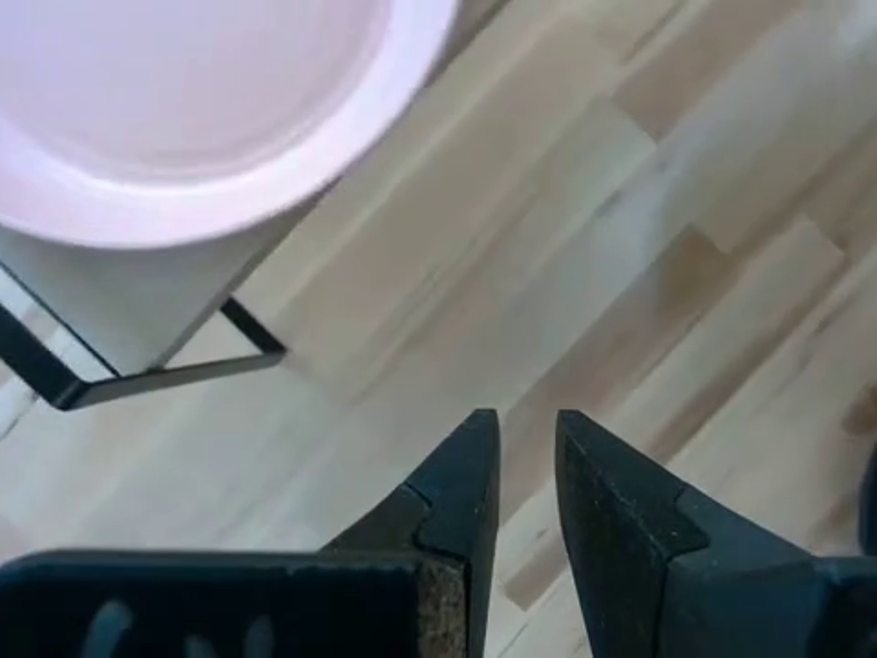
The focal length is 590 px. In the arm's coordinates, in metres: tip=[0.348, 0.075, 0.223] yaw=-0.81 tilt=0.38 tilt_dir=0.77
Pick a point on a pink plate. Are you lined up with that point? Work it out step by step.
Pink plate: pixel (123, 125)
Spot straight below the gripper: (500, 381)
Offset right in the image ≈ -0.127 m
Offset up in the image ≈ 0.092 m
Image right, in the arm's axes = (cos(yaw), sin(yaw)) = (cos(-0.81), sin(-0.81)) = (0.689, -0.724)
Image up, in the arm's axes = (-sin(yaw), cos(yaw)) = (0.724, 0.689)
Move = offset right × image right + offset up × image up = -0.127 × (0.689, -0.724) + 0.092 × (0.724, 0.689) = (-0.021, 0.155) m
New position = tip + move = (0.348, 0.075) + (-0.021, 0.155) = (0.327, 0.230) m
Length of the move = √((-0.021)² + 0.155²) = 0.156 m
Lined up (within 0.02 m)? 0.156 ≥ 0.02, so no
